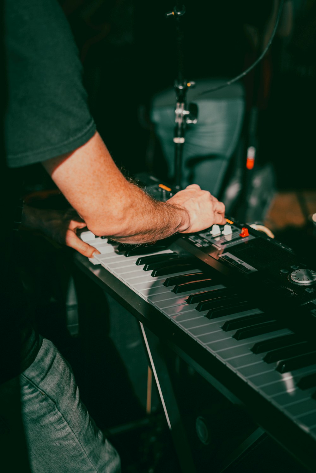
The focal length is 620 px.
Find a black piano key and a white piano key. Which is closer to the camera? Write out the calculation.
Black piano key: pixel (275, 343), depth ≈ 103.3 cm
White piano key: pixel (149, 277), depth ≈ 122.6 cm
Comparison: 103.3 < 122.6
Answer: black piano key
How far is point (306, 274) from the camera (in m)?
1.13
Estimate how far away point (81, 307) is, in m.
1.57
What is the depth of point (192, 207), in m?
1.27
